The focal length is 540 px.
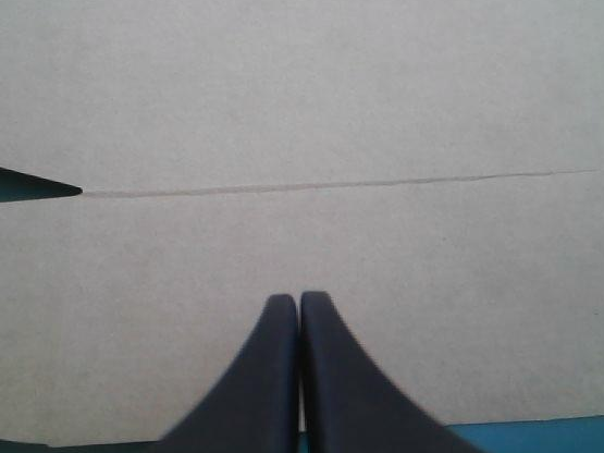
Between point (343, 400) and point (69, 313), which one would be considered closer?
point (343, 400)

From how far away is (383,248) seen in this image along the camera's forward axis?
0.769 ft

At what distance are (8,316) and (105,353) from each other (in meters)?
0.043

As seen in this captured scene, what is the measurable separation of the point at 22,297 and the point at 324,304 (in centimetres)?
16.3

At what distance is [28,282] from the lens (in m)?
0.223

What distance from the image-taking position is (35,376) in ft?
0.697

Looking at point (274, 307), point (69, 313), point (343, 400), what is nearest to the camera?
point (343, 400)

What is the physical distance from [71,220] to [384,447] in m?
0.203

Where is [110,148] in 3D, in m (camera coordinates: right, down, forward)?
(-0.089, -0.036, 0.246)

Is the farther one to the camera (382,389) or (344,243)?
(344,243)

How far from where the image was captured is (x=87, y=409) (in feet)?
0.685

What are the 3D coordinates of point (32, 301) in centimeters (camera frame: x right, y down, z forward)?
(-11.0, 3.0, 22.1)

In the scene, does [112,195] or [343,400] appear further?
[112,195]

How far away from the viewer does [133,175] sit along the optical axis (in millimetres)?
243

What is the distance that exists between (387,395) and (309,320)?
0.088 feet

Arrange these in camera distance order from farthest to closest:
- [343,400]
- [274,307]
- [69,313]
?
[69,313] → [274,307] → [343,400]

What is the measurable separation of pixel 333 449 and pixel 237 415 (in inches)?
0.60

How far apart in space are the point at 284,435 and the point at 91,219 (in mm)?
189

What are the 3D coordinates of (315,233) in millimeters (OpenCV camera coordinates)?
(6, 3, 236)

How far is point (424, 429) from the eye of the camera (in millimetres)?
70

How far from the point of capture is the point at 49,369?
0.700ft

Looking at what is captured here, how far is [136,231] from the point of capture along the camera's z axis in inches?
9.23

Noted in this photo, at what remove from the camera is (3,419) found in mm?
207
